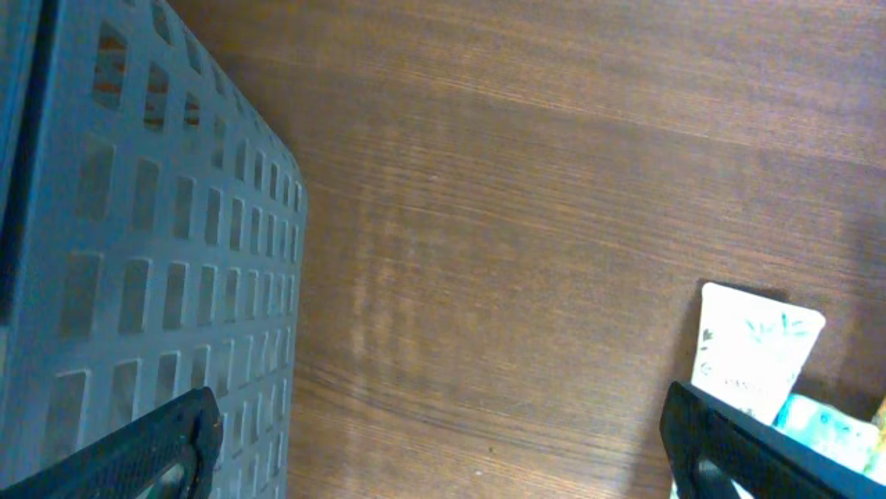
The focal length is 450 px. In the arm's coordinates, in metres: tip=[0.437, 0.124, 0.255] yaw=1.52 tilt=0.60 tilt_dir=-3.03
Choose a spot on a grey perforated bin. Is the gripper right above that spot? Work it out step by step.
Grey perforated bin: pixel (152, 257)
Going straight down, the gripper lands at: (479, 338)
Error right in the image ~ -0.114 m
Error up in the image ~ 0.039 m
Image right, in the arm's axes = (cos(yaw), sin(yaw)) = (cos(1.52), sin(1.52)) = (0.051, 0.999)
Image up, in the arm's axes = (-sin(yaw), cos(yaw)) = (-0.999, 0.051)
Move = error right * image right + error up * image up = -0.114 * (0.051, 0.999) + 0.039 * (-0.999, 0.051) = (-0.045, -0.112) m
New position = tip + move = (0.437, 0.124) + (-0.045, -0.112) = (0.392, 0.012) m
Length of the move = sqrt((-0.045)**2 + (-0.112)**2) = 0.121 m
Lined up (within 0.02 m)? 0.121 >= 0.02, so no
